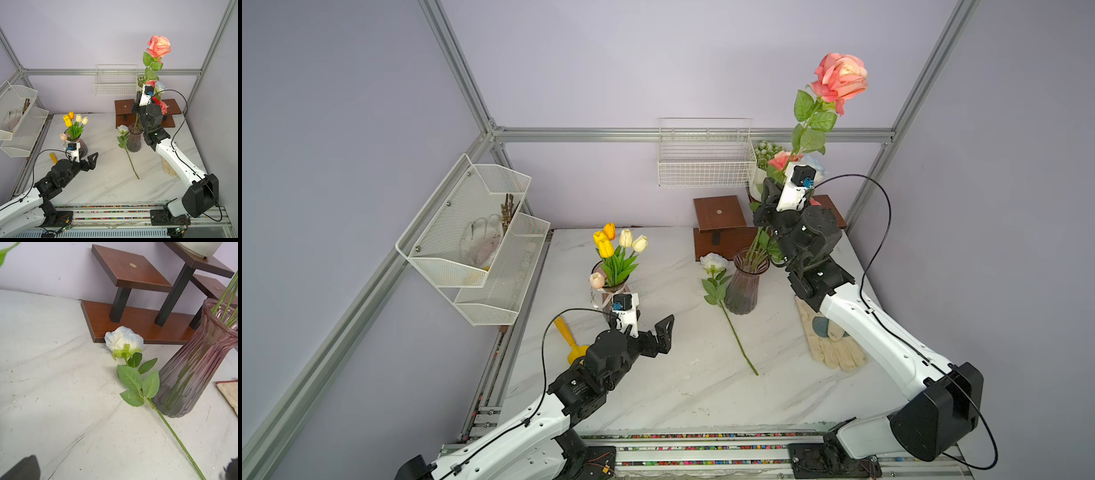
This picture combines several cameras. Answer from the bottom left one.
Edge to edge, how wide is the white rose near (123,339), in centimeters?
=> It measures about 7.3 centimeters.
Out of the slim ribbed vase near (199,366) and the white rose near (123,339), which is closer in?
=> The slim ribbed vase is nearer the lens.
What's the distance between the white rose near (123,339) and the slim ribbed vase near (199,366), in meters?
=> Approximately 0.184 meters.
